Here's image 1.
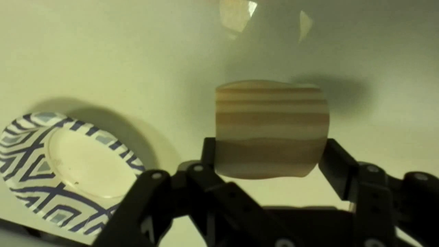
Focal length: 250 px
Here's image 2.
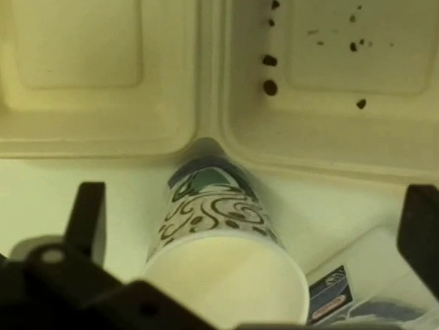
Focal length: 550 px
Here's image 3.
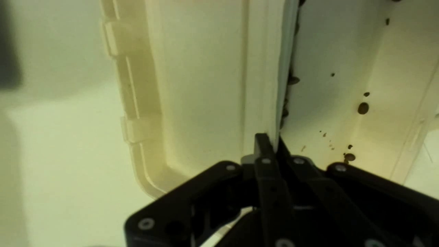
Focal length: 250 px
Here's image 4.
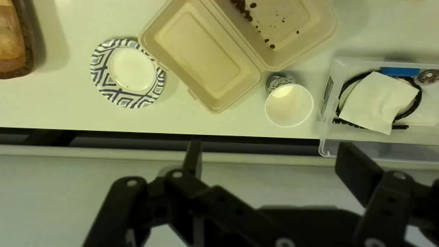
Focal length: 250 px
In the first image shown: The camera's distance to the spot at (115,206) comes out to 27.8 cm.
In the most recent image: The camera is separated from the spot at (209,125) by 61.5 cm.
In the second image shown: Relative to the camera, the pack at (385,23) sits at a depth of 32.2 cm.
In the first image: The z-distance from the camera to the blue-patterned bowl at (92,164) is 26.4 cm.
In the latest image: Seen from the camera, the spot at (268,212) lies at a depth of 9.3 cm.
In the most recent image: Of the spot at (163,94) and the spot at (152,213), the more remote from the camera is the spot at (163,94).
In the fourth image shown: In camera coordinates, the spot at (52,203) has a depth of 55.8 cm.
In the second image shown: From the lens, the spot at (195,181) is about 32.5 cm away.
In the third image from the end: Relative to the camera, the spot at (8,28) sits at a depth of 31.4 cm.
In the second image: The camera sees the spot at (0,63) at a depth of 32.3 cm.
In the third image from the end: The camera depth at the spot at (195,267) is 34.8 cm.
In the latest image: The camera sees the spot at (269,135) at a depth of 62.5 cm.
